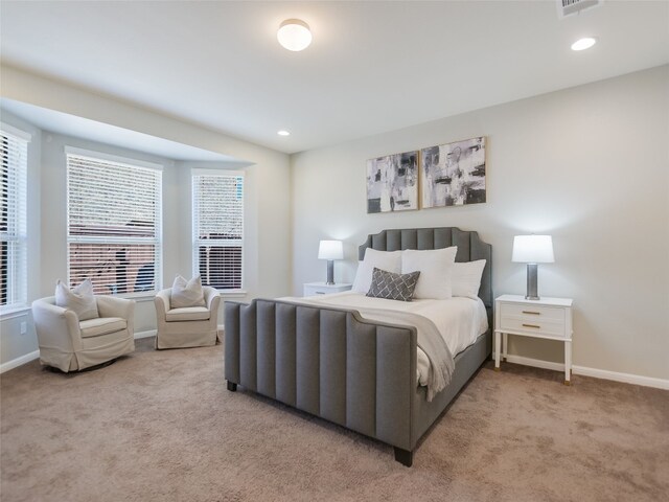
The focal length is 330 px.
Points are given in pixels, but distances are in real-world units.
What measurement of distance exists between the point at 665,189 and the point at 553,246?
91 cm

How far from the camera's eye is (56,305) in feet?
10.8

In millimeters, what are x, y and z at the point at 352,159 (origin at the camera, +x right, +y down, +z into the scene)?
(258, -1288, 4672)

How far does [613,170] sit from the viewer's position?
2.97 metres

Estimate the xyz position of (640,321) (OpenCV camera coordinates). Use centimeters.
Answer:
(264, 61, 287)

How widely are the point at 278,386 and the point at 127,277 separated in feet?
10.4

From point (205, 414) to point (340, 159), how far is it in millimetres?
3640

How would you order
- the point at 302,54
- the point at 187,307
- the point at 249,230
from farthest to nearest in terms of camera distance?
the point at 249,230 → the point at 187,307 → the point at 302,54

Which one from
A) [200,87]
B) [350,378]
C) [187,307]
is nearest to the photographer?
[350,378]

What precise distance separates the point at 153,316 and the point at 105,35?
3.46 m

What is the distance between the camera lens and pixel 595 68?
9.26ft

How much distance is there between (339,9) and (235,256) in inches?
145

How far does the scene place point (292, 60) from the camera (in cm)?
267

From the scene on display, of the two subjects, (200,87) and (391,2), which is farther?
(200,87)

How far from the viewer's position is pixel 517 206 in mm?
3443

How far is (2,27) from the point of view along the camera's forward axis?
2295mm

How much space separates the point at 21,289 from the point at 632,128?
6.08 metres

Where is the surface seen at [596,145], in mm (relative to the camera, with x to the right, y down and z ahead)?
(2403, -964, 3045)

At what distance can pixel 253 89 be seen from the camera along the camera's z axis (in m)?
3.16

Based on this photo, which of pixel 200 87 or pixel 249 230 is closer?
pixel 200 87

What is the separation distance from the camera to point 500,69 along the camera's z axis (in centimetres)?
282

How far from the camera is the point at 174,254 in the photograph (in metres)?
4.82

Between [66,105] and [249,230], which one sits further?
[249,230]
